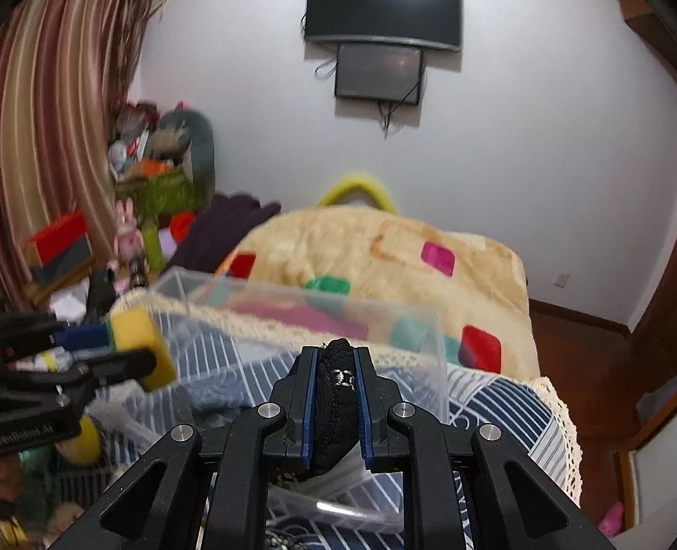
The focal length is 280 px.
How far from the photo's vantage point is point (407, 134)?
3.932ft

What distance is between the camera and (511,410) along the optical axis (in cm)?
18.0

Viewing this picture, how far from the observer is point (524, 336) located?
19.10 inches

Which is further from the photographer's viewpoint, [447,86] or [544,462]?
[447,86]

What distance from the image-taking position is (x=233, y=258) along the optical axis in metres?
0.63

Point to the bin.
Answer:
(293,314)

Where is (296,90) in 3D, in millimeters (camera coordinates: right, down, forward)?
(-205, -947, 1207)

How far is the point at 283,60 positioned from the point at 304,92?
0.23 m

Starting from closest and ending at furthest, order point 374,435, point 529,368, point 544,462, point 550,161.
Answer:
point 374,435 < point 544,462 < point 529,368 < point 550,161

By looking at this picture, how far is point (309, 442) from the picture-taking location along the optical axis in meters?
0.07

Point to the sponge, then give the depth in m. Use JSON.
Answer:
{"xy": [143, 342], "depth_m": 0.126}

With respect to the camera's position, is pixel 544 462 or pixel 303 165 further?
pixel 303 165

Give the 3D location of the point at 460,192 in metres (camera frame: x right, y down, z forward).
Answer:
(0.600, -0.411, 1.265)

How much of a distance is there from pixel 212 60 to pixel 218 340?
172.3 centimetres

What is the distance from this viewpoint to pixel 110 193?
1.21 metres

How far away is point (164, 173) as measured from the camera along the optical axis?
1.23 metres

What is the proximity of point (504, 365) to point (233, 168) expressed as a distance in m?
1.64

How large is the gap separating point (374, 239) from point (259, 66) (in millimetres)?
1269

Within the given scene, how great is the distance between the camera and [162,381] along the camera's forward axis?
0.14 meters
